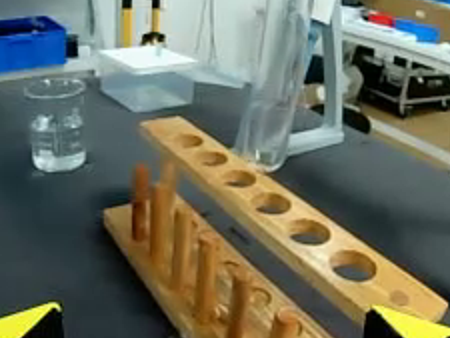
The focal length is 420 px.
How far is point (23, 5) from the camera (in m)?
1.997
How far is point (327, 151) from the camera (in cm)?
50.8
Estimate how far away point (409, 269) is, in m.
0.307
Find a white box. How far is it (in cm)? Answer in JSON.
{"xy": [149, 73], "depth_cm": 55.7}
